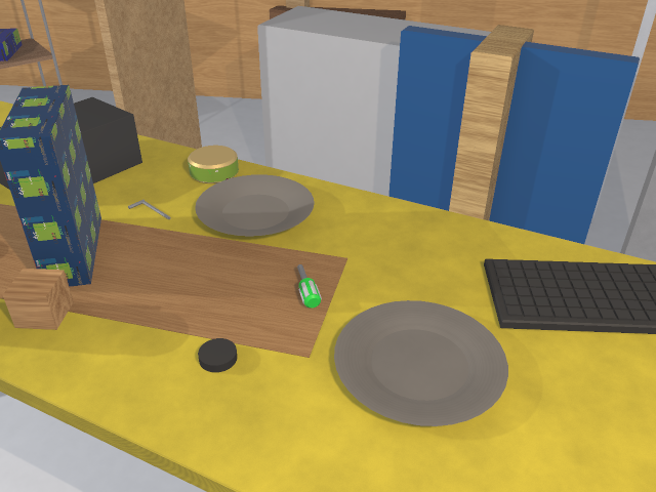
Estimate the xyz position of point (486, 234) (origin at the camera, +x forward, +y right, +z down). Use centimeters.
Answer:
(92.9, 23.9, -1.8)

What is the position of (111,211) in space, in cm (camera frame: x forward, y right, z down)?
(97.4, -34.4, -5.4)

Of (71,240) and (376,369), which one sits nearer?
(376,369)

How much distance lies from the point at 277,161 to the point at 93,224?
1.756m

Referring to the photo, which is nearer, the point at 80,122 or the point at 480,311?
the point at 480,311

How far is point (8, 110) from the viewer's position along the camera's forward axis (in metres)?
1.303

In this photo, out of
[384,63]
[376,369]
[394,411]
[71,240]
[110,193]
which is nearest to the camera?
[394,411]

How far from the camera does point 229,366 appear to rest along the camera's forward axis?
27.46 inches

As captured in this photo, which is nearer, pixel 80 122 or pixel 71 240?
pixel 71 240

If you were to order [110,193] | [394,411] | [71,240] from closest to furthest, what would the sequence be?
1. [394,411]
2. [71,240]
3. [110,193]

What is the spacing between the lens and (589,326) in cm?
74.7

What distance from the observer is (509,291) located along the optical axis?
2.592ft

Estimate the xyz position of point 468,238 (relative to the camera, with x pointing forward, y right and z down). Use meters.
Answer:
(0.919, 0.211, -0.012)

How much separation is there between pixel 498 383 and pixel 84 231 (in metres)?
0.559

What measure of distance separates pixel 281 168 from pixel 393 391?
2028mm

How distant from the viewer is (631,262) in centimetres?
87.1

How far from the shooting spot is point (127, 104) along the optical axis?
206.2cm

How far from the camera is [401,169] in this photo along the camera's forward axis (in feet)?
6.885

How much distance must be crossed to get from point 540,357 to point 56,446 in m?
1.423

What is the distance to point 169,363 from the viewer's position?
70.6 cm

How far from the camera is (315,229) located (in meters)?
0.937

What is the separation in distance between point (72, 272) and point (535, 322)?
1.948 ft

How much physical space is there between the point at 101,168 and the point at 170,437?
0.581 meters
